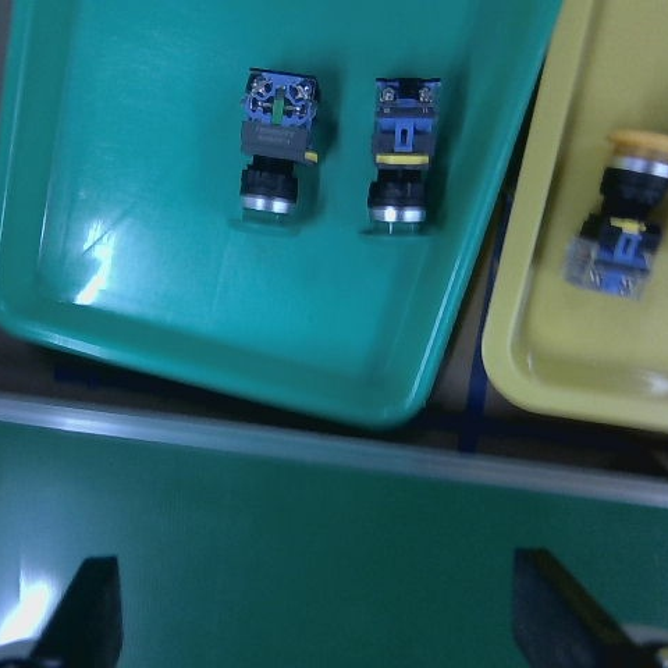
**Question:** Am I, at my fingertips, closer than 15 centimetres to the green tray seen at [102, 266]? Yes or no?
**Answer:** No.

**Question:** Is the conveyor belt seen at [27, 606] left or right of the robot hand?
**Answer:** Should be left.

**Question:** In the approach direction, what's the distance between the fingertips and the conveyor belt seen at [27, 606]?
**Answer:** Approx. 7.1 inches.

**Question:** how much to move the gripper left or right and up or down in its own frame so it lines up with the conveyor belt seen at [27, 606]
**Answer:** Shift 5.6 inches left and 4.4 inches down.

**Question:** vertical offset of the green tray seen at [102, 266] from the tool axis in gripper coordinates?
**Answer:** The gripper should go 2.9 inches up.

